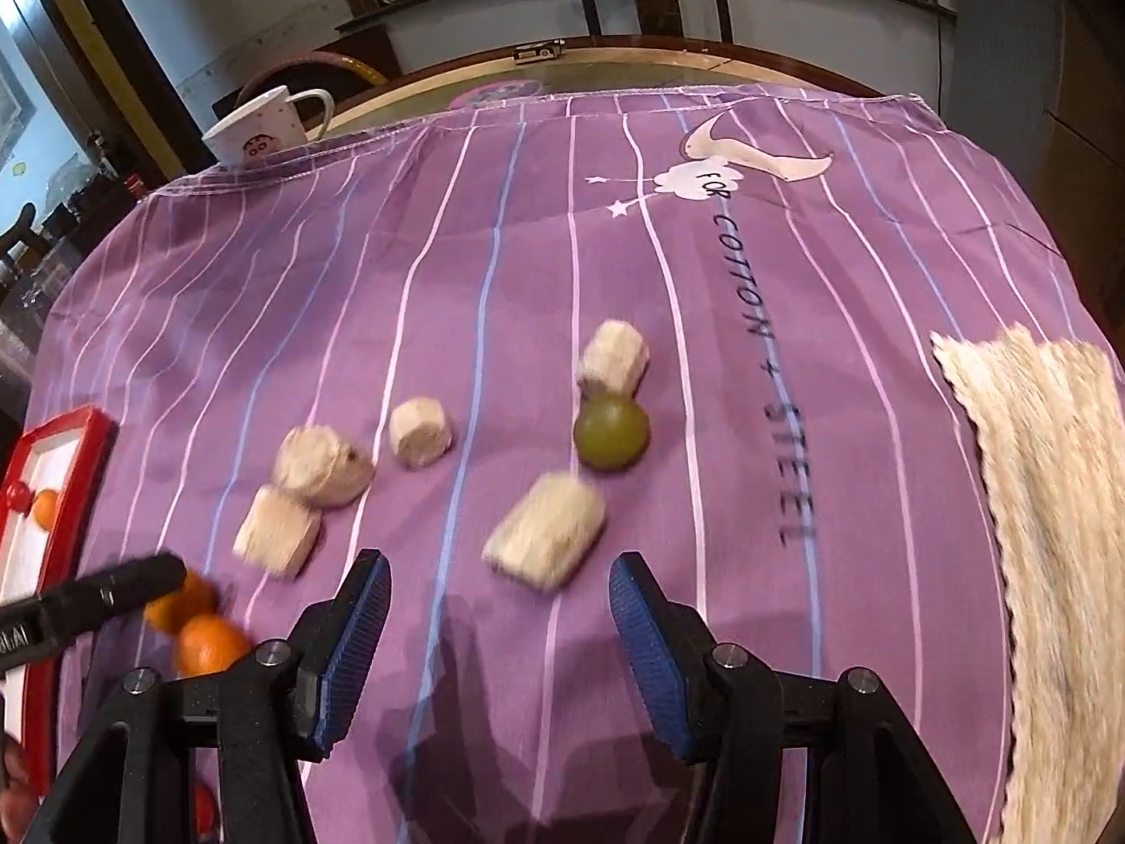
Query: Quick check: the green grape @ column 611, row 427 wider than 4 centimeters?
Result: no
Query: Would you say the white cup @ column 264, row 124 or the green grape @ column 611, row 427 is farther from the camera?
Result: the white cup
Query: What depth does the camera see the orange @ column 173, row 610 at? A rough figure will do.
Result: about 16 centimeters
